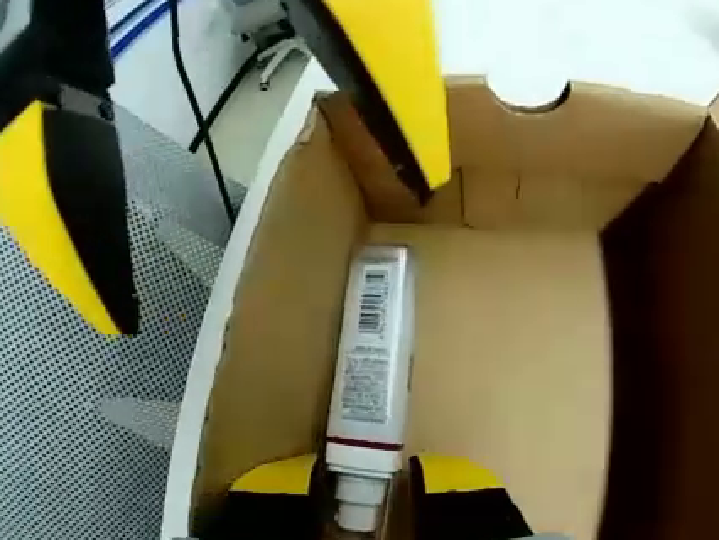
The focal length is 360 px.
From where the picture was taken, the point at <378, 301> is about 136mm away.
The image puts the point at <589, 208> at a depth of 136mm.
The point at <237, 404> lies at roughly 81mm from the camera.
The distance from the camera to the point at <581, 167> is 117mm.
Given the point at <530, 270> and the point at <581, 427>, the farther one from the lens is the point at <530, 270>.
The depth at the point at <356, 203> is 159mm.
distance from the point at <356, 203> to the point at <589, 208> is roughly 108mm
